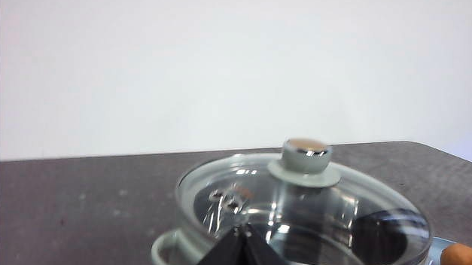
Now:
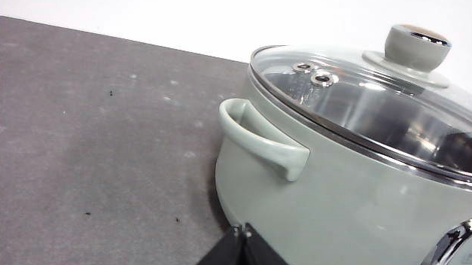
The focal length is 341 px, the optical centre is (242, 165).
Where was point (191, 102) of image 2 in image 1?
[141, 210]
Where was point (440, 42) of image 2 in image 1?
[321, 153]
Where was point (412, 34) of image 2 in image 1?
[299, 151]
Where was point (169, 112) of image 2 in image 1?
[121, 227]
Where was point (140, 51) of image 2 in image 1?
[87, 167]
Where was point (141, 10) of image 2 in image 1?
[83, 128]
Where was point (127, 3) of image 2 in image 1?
[68, 125]
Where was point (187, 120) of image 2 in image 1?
[139, 232]
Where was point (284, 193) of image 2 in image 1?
out of view
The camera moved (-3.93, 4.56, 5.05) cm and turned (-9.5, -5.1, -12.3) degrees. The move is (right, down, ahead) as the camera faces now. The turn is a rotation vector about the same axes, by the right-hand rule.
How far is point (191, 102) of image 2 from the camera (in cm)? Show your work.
In image 1: (141, 210)
Lens distortion: small
With the camera's turn undone = (141, 210) rotated by (9.5, 5.1, 12.3) degrees = (172, 134)
Disparity in y = 134 - 102 = 32 px
Pixels from centre = 134 - 165 = -31 px
Depth = (focal length × move down - pixels from centre × move ahead) / disparity = (341 × 4.56 - (-31) × 5.05) / 32 = (1554.96 - (-156.55)) / 32 = 1711.51 / 32 = 53.5 cm
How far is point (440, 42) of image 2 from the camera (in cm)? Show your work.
In image 1: (321, 153)
Lens distortion: small
With the camera's turn undone = (321, 153) rotated by (9.5, 5.1, 12.3) degrees = (362, 116)
Disparity in x = 362 - 440 = -78 px
Pixels from centre = 362 - 242 = 120 px
Depth = (focal length × move right - pixels from centre × move ahead) / disparity = (341 × (-3.93) - 120 × 5.05) / (-78) = (-1340.13 - 606) / (-78) = -1946.13 / (-78) = 25.0 cm
